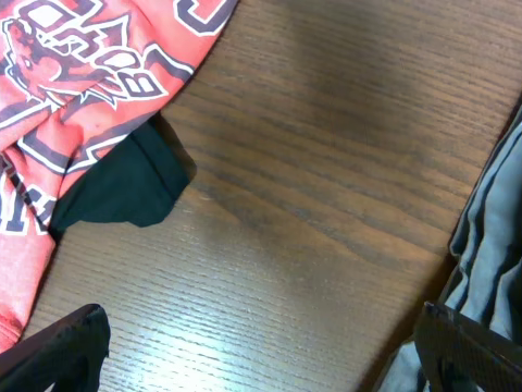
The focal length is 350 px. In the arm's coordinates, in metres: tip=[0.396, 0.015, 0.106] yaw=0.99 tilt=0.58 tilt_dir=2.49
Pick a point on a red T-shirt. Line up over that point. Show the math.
Red T-shirt: at (46, 74)
Where the gripper would land: (251, 276)
Gap right in the image ≈ -0.114 m
Gap up in the image ≈ 0.110 m
Image right, in the arm's axes = (cos(yaw), sin(yaw)) = (cos(0.99), sin(0.99)) = (0.549, 0.836)
Image up, in the arm's axes = (-sin(yaw), cos(yaw)) = (-0.836, 0.549)
Move = gap right × image right + gap up × image up = -0.114 × (0.549, 0.836) + 0.110 × (-0.836, 0.549) = (-0.155, -0.035) m
Target = tip + move = (0.396, 0.015) + (-0.155, -0.035) = (0.241, -0.020) m
Distance to move = √((-0.155)² + (-0.035)²) = 0.159 m
Already lined up (within 0.02 m)? 0.159 ≥ 0.02, so no
